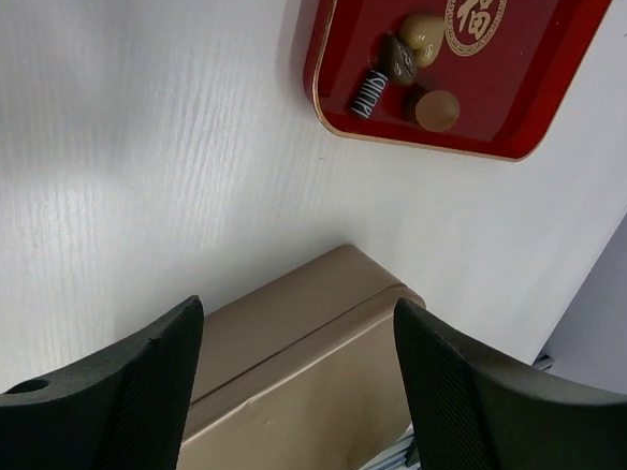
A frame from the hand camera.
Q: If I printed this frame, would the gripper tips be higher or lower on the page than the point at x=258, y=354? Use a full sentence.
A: The gripper tips are higher in the frame.
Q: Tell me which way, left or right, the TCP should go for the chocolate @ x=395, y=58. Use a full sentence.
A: The chocolate @ x=395, y=58 lies to the gripper's right.
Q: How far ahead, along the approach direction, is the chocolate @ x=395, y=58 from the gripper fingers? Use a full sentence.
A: The gripper's remaining advance to be level with the chocolate @ x=395, y=58 is 147 mm.
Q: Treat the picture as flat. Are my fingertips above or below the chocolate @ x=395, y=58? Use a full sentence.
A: In the picture, the fingertips are below the chocolate @ x=395, y=58.
